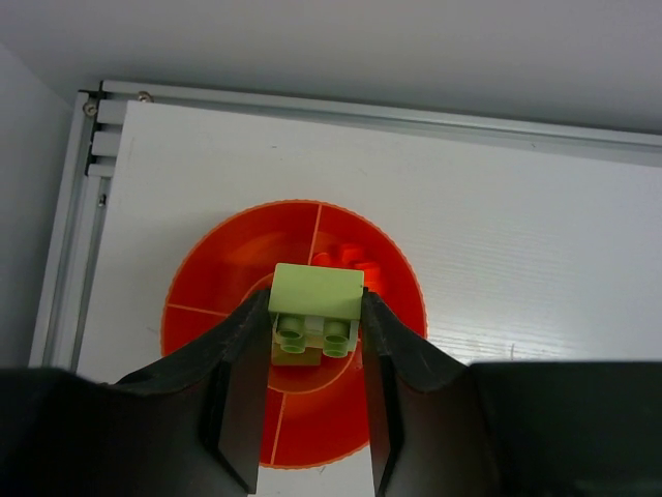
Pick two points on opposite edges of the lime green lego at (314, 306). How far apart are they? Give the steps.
Physical size ~ 3.0 cm
Endpoints: (311, 347), (318, 267)
Apparent size = sqrt((318 - 311)**2 + (347 - 267)**2) = 80 px
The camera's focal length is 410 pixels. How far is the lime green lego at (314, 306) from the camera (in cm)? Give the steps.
Distance from the camera = focal length * physical size / apparent size = 410 * 3.0 / 80 = 15.4 cm
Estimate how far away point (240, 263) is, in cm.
28.6
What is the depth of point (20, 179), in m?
0.348
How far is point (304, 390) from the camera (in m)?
0.200
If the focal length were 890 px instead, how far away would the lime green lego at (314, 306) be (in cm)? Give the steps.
Distance from the camera = focal length * physical size / apparent size = 890 * 3.0 / 80 = 33.4 cm
